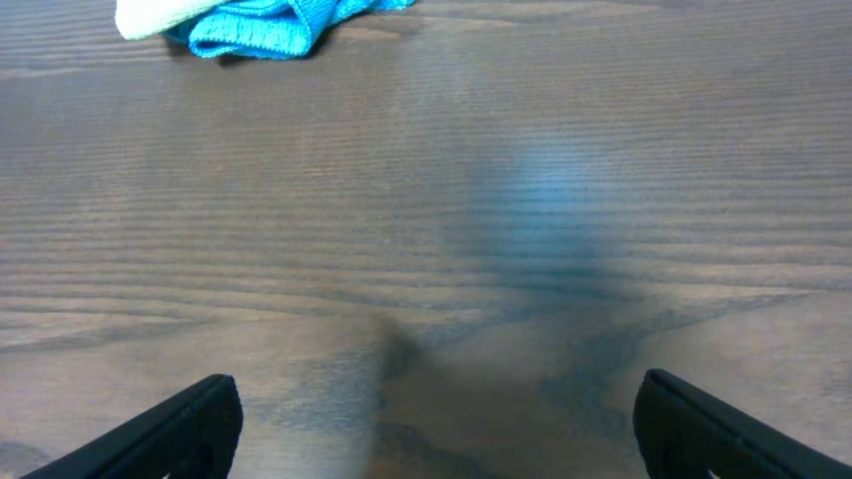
Tell me the sideways offset of the teal cloth at 268,28 relative to the end effector. Measure in cm.
Left: 9.6 centimeters.
Can you tell how far the teal cloth at 268,28 is from the camera? Measure in cm.
Roughly 25.5 centimeters.
wrist cam says up or down from the gripper axis for the teal cloth at 268,28?
Up.
